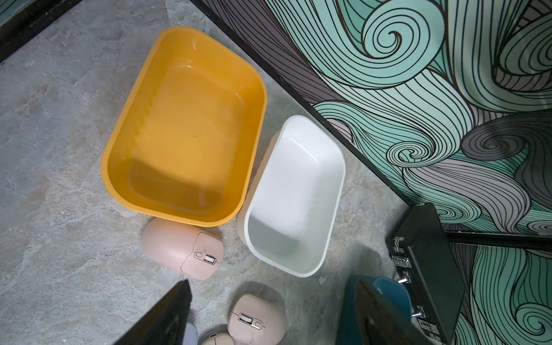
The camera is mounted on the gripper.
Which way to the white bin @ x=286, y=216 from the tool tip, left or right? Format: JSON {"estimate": "right"}
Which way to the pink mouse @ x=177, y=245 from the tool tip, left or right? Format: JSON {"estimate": "left"}
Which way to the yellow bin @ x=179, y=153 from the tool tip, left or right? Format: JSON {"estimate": "left"}
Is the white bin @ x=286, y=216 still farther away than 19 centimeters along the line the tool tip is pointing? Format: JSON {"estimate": true}
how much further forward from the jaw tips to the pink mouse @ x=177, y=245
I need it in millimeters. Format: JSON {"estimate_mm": 123}
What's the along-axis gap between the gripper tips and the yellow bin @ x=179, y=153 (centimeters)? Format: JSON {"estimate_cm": 22}
